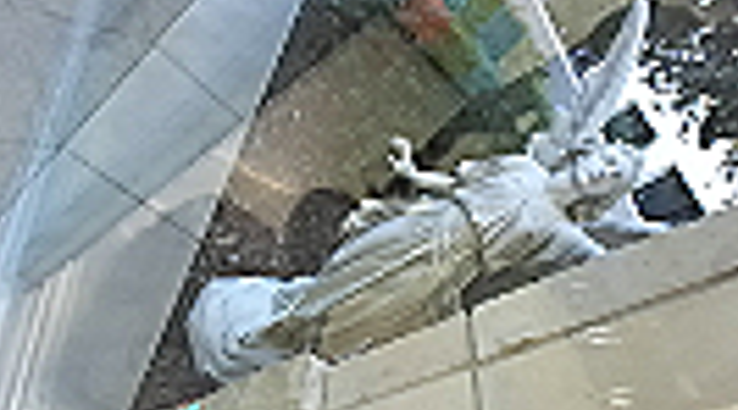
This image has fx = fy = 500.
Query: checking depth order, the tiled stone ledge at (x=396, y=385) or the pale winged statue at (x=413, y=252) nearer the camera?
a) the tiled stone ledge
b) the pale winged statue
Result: a
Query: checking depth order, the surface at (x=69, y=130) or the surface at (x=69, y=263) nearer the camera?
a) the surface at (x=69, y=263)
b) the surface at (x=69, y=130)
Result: a
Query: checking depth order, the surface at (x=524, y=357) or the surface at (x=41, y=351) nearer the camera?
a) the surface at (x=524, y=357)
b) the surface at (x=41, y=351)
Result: a
